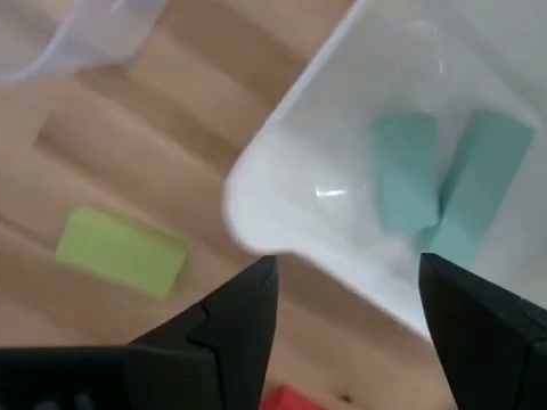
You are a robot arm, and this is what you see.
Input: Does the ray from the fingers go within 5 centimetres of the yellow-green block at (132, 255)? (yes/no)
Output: no
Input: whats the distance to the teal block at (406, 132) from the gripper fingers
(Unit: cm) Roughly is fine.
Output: 11 centimetres
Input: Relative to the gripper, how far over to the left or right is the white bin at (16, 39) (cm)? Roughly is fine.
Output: 16 centimetres to the left
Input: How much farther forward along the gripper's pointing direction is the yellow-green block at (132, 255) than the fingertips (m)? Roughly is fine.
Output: 0.08 metres
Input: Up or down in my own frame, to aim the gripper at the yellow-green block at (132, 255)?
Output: down
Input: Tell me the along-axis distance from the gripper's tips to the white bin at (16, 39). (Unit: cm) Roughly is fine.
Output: 10 centimetres
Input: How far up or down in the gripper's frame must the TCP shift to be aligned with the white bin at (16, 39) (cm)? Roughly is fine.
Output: 7 centimetres up
